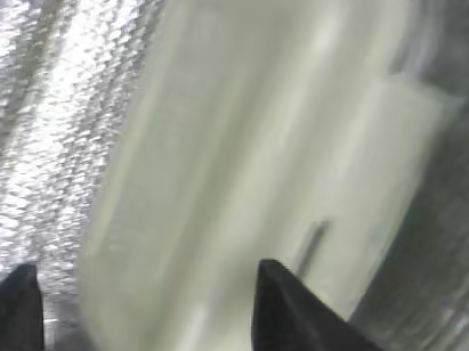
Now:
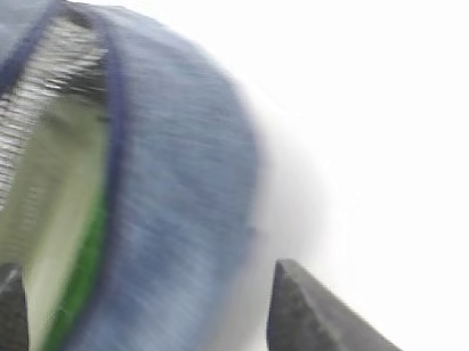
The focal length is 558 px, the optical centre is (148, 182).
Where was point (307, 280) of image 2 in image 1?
on the gripper
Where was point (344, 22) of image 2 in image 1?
out of view
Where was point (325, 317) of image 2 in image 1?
on the gripper
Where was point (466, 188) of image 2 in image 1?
out of view
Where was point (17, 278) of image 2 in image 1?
on the gripper
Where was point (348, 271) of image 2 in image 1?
out of view
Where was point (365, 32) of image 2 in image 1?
out of view
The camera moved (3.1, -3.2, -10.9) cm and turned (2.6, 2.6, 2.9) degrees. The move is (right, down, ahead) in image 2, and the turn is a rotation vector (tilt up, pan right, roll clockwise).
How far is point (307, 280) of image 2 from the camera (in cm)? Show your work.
Match in image 1: it moves with the camera, so can't triangulate
Depth by eye ≈ 10.6 cm
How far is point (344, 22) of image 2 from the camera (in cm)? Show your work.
Match in image 1: out of view, so can't triangulate
Depth by eye ≈ 22.0 cm
